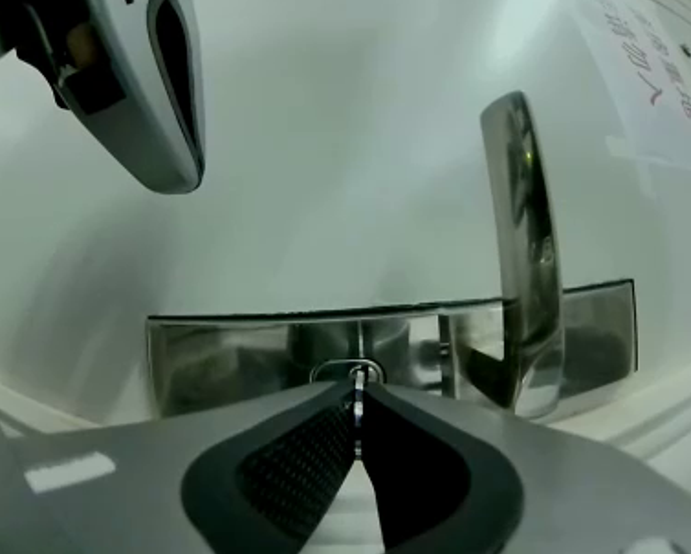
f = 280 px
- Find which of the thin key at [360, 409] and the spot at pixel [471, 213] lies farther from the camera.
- The spot at pixel [471, 213] is farther.
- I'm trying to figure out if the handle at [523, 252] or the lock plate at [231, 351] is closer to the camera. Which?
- Should be the handle.
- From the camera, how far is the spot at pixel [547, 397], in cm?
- Roughly 8.7 cm.
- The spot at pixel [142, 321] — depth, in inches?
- 6.4 in from the camera.
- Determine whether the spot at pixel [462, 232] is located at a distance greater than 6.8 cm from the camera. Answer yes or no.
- Yes.
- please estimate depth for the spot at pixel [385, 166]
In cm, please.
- It's roughly 16.0 cm from the lens.
